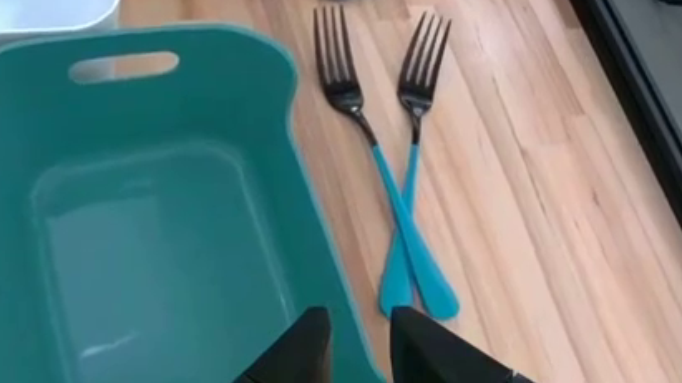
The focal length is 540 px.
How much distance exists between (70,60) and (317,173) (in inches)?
5.69

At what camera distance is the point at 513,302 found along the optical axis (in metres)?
0.33

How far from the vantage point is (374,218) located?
12.62 inches

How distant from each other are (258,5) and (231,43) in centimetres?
11.8

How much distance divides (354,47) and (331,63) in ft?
0.08

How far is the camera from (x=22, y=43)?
0.701 ft

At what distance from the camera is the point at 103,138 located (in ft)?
0.91

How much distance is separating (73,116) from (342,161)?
0.15 meters

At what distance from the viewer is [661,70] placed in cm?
184.6

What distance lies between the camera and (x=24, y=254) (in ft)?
0.78

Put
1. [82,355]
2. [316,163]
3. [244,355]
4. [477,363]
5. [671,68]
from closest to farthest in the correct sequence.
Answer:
[477,363] → [82,355] → [244,355] → [316,163] → [671,68]

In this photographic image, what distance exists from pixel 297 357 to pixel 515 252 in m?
0.29

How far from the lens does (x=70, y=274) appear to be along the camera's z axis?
24.8 cm

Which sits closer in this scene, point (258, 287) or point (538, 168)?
point (258, 287)

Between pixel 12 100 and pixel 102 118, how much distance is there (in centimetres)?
4.6

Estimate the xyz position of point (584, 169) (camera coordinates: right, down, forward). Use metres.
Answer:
(0.173, -0.015, 0.391)

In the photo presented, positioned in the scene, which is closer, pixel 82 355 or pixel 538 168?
pixel 82 355

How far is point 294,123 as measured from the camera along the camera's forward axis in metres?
0.33

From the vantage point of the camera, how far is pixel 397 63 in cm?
37.7

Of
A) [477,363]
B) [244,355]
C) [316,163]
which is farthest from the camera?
[316,163]

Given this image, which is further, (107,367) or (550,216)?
(550,216)

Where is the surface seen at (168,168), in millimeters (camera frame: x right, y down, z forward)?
(-93, -12, 287)

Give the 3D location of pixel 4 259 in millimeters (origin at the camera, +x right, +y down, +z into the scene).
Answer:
(-138, 28, 212)
